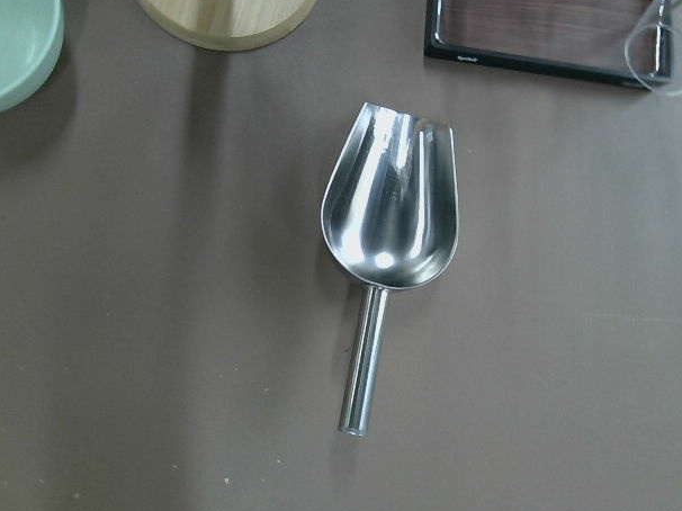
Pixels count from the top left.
1. The spot at column 259, row 475 from the spot at column 153, row 451, distance in cm?
7.3 centimeters
2. What is the distance between the camera and the spot at column 98, row 96 in cm?
37.2 centimeters
3. What's the distance between the spot at column 98, row 96 and the spot at column 152, row 405 in cm?
22.2 centimeters
4. For this image, determine the depth of the spot at column 153, row 451. Report lengths in cm.
35.3 centimeters
5. Camera distance of the spot at column 259, row 475 in cm?
36.2 centimeters
6. Please report the distance between the lens and the spot at column 152, row 405. Report lengths in cm.
35.6 centimeters
7. The spot at column 75, row 467: less than 60 centimeters from camera?
yep
